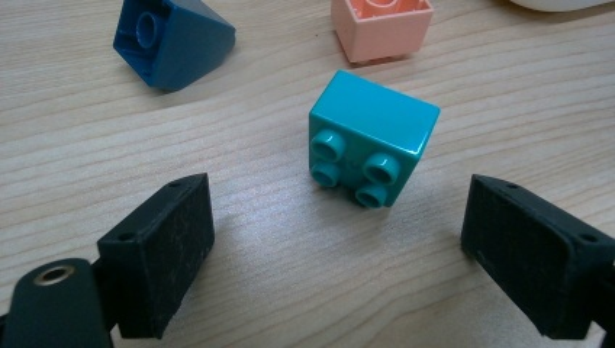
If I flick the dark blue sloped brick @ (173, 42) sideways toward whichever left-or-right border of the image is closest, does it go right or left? left
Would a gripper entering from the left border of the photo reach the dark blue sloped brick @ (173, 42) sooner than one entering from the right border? yes
